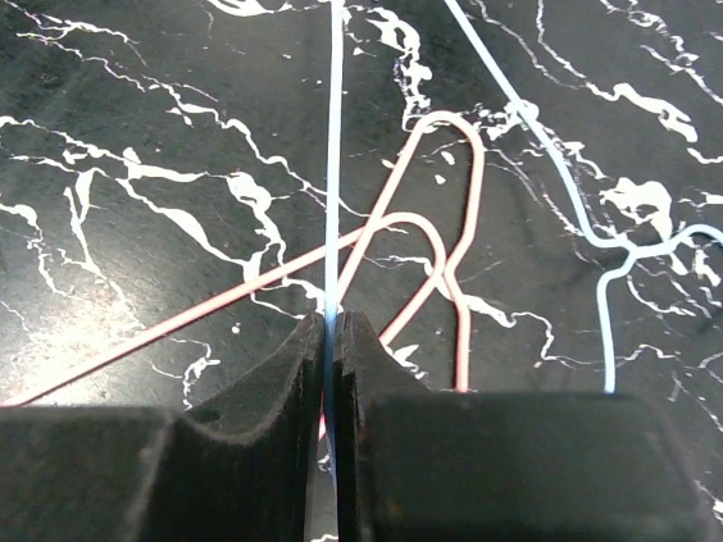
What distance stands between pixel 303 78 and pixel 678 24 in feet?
0.707

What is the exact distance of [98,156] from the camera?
0.202 m

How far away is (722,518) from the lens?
30 millimetres

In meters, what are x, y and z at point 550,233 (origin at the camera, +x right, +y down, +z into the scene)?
(0.090, -0.018, 0.239)

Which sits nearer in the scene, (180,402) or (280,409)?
(280,409)

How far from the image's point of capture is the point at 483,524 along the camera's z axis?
0.098ft

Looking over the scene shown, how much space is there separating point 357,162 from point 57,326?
138 millimetres

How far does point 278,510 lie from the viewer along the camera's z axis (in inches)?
2.72

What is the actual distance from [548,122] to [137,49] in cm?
19.3

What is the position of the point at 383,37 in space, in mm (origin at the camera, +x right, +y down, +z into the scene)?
(11, -111, 237)

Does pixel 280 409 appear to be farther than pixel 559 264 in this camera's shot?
No

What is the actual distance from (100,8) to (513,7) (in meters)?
0.196

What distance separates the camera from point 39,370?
0.186 meters

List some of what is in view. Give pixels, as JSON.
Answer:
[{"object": "blue wire", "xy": [333, 144]}]

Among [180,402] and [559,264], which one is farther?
[559,264]

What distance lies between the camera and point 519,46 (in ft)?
0.828

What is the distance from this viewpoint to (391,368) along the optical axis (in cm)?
9.7

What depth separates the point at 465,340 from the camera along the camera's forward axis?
0.721 feet
